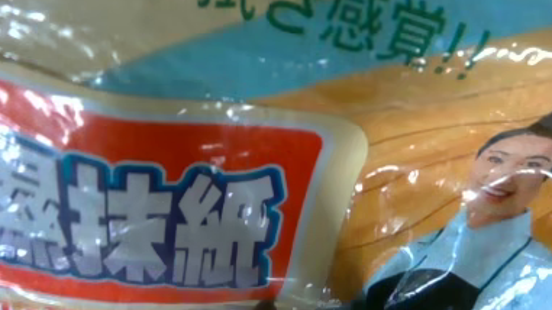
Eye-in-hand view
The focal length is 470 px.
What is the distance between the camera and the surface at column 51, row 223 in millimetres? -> Approx. 84 millimetres
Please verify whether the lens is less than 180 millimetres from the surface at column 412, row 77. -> Yes
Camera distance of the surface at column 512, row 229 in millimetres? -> Approx. 83 millimetres
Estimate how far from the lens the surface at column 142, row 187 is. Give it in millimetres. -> Approx. 81 millimetres
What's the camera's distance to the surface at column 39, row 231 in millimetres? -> Approx. 85 millimetres
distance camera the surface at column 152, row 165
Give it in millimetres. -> Approx. 79 millimetres
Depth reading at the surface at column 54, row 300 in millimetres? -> Approx. 92 millimetres
